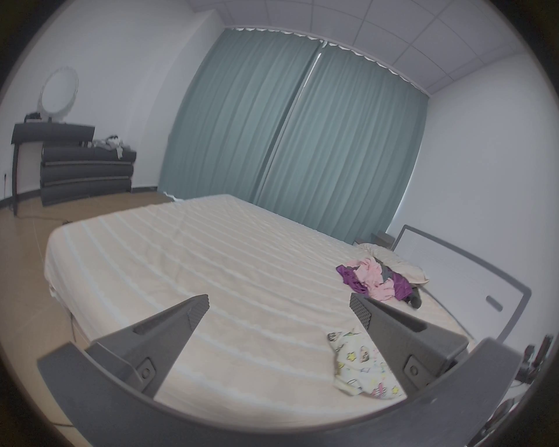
Q1. I need the actual distance from the surface at 146,255 to the surface at 331,106, not the on-screen one. Answer in centimetres. Write numbers in words.
A1. Two hundred twelve centimetres.

Q2. Depth of the surface at 146,255 from the viewer in centimetres? Write numbers in words.
A2. Thirty-five centimetres.

Q3. What's the camera's distance to the surface at 383,254 in centimetres? Write numbers in words.
A3. One hundred twenty centimetres.

